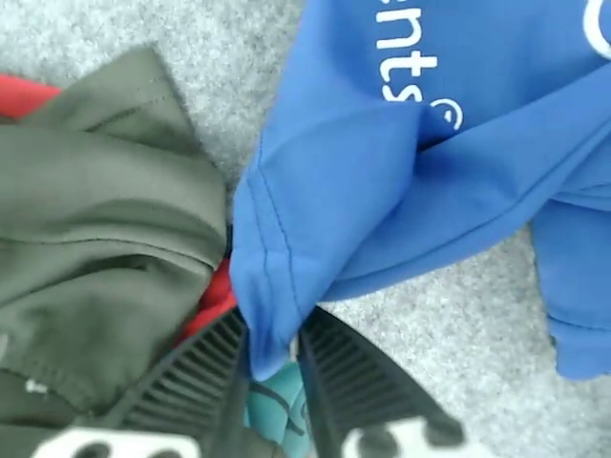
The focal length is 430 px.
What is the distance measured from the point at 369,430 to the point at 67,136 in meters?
0.125

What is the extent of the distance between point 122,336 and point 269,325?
44 millimetres

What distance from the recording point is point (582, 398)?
0.185 metres

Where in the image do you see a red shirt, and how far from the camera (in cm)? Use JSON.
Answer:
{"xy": [215, 301], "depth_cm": 14.5}

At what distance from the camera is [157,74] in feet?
0.510

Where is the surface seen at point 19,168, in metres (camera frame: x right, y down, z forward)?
(-0.086, -0.019, 0.130)

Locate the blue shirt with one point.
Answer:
[382, 172]

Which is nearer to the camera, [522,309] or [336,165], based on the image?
[336,165]

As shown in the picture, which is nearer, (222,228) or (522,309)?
(222,228)

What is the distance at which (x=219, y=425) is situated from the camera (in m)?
0.082

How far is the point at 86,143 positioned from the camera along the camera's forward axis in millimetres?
139

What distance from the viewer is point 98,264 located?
0.131 m

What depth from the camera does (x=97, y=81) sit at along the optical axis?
0.156m

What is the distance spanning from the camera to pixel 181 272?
0.447 ft

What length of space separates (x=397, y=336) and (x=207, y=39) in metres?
0.139

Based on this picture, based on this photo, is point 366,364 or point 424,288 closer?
point 366,364

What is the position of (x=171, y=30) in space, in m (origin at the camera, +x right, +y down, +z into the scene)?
(-0.048, -0.072, 0.156)

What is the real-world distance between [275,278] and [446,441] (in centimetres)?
5.8

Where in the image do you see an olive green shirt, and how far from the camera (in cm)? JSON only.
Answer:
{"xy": [96, 259], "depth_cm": 13.1}

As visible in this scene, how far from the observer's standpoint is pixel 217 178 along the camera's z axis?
0.495 ft
